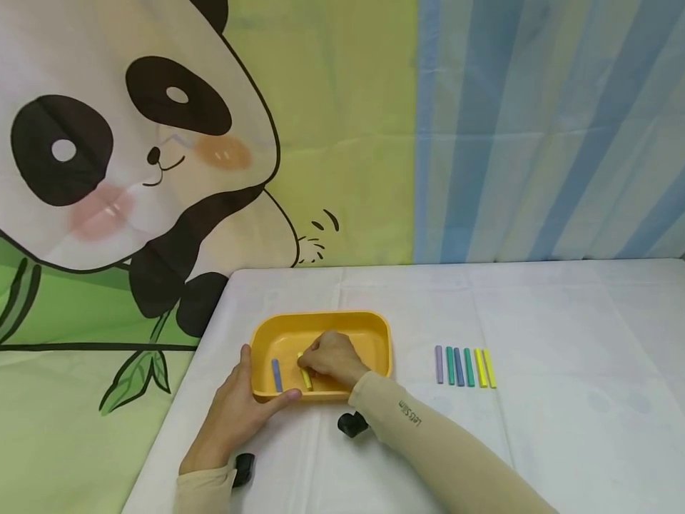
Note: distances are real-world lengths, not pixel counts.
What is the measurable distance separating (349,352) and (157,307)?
335 millimetres

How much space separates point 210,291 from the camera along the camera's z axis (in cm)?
74.2

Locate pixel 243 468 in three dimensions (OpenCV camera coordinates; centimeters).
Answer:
(-14.0, 33.4, 48.4)

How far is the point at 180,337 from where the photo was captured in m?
0.643

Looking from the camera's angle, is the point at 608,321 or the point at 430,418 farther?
the point at 608,321

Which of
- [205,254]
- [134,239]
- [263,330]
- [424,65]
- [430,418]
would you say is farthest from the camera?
[205,254]

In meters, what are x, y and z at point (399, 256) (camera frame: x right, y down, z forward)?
(0.128, -0.001, 0.747)

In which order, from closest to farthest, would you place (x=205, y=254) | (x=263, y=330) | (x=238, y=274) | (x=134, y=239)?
(x=134, y=239) → (x=263, y=330) → (x=205, y=254) → (x=238, y=274)

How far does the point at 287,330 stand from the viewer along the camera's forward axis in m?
0.631

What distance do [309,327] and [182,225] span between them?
31.1cm

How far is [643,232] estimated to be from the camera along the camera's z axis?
635 mm

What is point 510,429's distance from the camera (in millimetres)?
486

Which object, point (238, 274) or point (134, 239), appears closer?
point (134, 239)

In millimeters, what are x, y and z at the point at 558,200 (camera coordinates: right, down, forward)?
(390, -114, 581)

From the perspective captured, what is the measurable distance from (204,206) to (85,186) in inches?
7.32

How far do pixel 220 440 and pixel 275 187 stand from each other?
1.440 feet

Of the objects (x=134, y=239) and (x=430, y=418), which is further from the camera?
(x=134, y=239)

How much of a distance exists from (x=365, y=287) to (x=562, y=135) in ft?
1.534

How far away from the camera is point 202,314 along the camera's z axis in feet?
2.338

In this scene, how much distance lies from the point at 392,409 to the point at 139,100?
22.97 inches

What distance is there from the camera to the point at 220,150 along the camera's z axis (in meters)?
0.582

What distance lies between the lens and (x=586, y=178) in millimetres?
547

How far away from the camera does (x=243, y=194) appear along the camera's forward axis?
647 mm
